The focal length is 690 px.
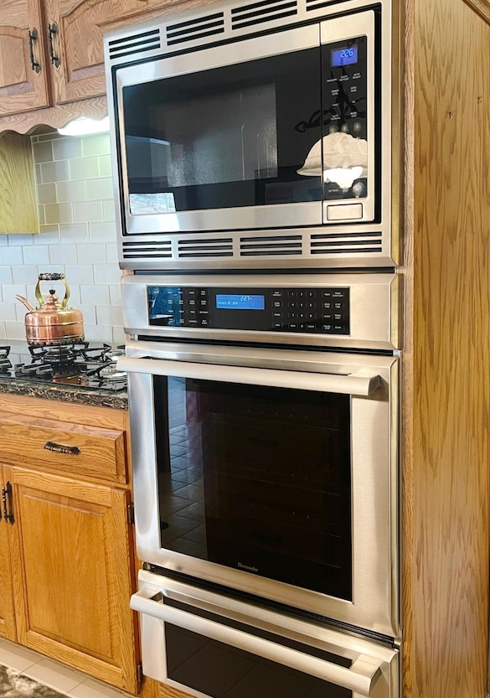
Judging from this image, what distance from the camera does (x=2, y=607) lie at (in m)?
2.21

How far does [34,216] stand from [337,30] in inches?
73.9

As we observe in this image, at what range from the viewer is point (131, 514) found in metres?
1.85

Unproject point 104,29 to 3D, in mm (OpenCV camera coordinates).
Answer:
(-344, -780, 1681)

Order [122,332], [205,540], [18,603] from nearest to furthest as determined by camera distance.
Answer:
[205,540], [18,603], [122,332]

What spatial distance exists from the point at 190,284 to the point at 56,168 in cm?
144

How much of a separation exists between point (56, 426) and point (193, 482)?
0.53 metres

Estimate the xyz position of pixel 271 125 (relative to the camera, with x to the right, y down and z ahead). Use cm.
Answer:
(5, -45, 139)

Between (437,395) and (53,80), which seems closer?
(437,395)

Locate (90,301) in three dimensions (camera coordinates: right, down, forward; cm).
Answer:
(-62, -19, 275)

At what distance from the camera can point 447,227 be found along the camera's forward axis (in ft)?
4.78

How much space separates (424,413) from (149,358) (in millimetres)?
679

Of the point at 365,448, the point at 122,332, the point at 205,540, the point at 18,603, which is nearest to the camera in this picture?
the point at 365,448

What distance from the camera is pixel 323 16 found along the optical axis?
50.9 inches

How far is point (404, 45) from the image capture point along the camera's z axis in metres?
1.23

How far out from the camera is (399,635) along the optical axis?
1.40 metres

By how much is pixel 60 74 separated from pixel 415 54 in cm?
137

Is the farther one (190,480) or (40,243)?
(40,243)

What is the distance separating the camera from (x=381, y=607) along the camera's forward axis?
139 centimetres

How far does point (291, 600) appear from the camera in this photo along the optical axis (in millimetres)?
1513

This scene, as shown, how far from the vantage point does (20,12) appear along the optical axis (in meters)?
2.28

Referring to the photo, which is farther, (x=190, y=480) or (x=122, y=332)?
(x=122, y=332)

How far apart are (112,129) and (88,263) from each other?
3.71 ft
